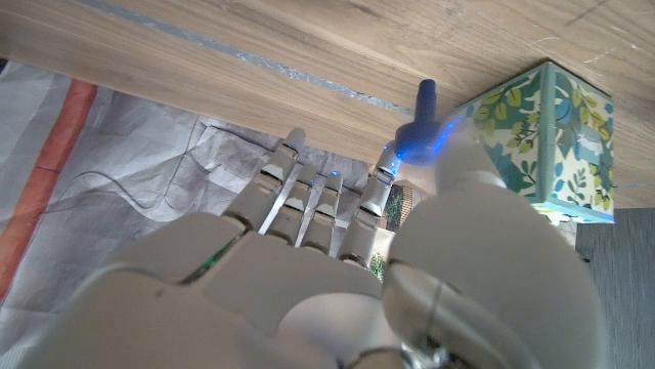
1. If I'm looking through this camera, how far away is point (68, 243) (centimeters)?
41.3cm.
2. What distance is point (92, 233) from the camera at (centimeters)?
42.5cm.
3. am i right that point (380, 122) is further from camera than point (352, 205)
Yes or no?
No.
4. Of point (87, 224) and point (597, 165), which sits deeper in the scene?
Point (87, 224).
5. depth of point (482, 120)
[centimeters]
27.0cm.
